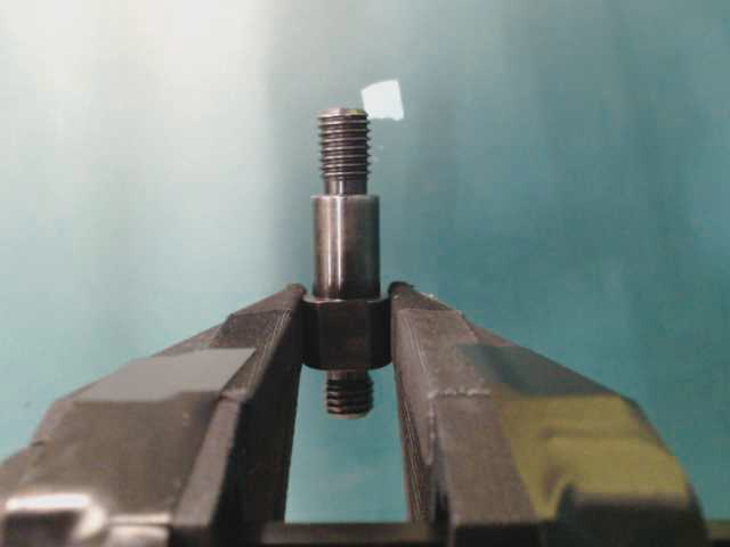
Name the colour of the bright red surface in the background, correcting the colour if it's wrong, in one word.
Teal

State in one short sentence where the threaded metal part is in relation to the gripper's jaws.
The threaded metal part is between the two gripper jaws.

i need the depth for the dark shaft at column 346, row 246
153 mm

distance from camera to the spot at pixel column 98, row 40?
236 mm

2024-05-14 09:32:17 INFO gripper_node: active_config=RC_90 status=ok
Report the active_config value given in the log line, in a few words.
RC_90

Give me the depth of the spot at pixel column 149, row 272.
216 mm

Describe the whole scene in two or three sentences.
Two dark gripper jaws hold a metal part with a thread at each end, a smooth cylindrical section and a wider collar. Behind it is a plain blue-green surface with a bright glare towards the upper left. A small white patch lies near the top of the part.

